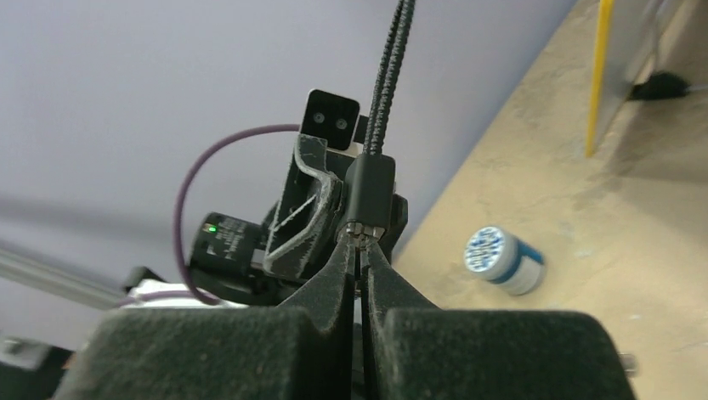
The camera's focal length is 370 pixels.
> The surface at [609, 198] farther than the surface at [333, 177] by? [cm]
It's 23.8 centimetres deeper.
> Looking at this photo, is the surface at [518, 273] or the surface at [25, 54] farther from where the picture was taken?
It's the surface at [25, 54].
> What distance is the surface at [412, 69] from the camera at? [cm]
I'd say 65.0 centimetres.
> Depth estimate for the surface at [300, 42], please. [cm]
Close to 60.5 centimetres.
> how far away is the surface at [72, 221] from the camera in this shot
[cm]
Its depth is about 64.9 centimetres.
